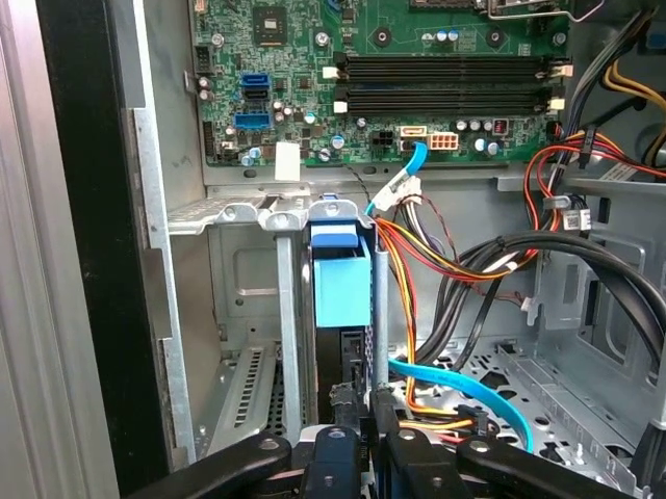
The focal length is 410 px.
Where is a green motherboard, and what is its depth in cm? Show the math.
Location: (352, 80)
Edge pixels: (198, 83), (562, 83)
Apparent size = 562 - 198 = 364 px
True size ~ 24.3 cm
Depth = focal length * true size / apparent size = 410 * 24.3 / 364 = 27.4 cm
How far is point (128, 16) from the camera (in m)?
0.122
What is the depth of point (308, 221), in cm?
15.2
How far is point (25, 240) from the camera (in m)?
0.301
